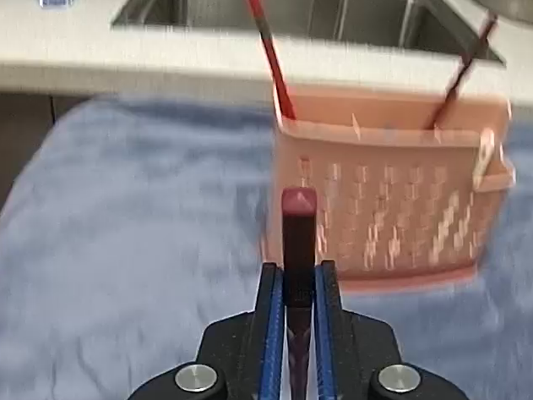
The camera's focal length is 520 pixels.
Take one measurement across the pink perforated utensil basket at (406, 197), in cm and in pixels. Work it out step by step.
Actual span ≈ 15.6 cm
Edges: (384, 289), (397, 94)
Span in pixels = √((397 - 384)² + (289 - 94)²) = 195 px
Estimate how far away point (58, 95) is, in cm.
59.1
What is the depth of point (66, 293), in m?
0.36
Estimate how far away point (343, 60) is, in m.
0.66
